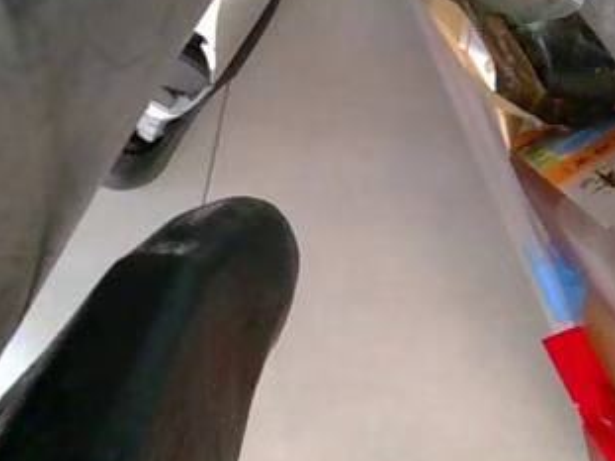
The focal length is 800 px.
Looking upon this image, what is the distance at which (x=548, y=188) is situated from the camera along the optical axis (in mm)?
336

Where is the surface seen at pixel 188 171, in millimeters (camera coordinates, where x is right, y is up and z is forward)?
(-89, 46, 615)

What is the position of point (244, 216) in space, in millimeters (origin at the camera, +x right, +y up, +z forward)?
(-7, 2, 93)

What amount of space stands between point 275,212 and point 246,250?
13 millimetres

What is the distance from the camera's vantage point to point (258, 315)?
0.091 metres

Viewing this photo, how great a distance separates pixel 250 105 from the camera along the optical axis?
1.964ft

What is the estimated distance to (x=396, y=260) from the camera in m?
0.614

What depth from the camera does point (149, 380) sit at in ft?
0.229

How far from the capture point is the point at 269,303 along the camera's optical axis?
0.312ft

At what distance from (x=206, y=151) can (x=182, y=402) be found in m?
0.549

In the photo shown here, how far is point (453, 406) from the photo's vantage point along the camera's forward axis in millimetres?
618

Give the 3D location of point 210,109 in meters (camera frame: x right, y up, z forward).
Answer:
(-0.072, 0.092, 0.600)

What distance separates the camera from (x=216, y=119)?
603mm

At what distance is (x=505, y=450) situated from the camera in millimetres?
623

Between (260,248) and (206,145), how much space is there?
527mm
